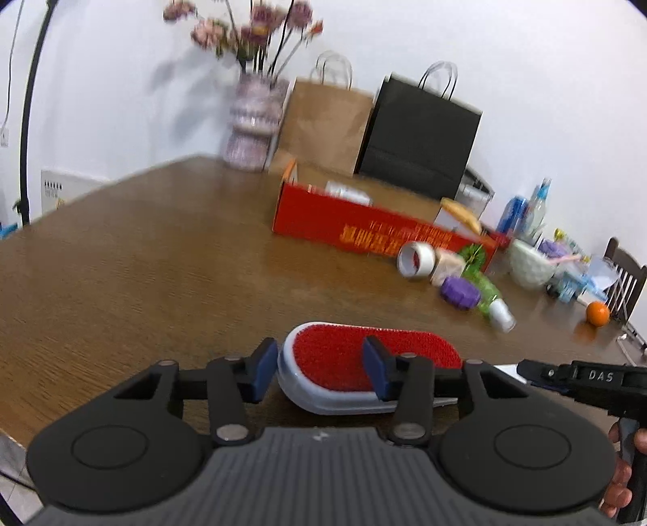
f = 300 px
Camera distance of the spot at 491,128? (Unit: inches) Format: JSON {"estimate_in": 28.0}
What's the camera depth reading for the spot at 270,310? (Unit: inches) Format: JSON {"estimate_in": 9.7}
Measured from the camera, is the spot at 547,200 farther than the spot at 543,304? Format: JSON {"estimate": true}
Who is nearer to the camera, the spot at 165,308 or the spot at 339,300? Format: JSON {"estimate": "spot at 165,308"}
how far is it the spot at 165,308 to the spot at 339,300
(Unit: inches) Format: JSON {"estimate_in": 6.3}
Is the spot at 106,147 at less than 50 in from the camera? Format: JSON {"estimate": true}
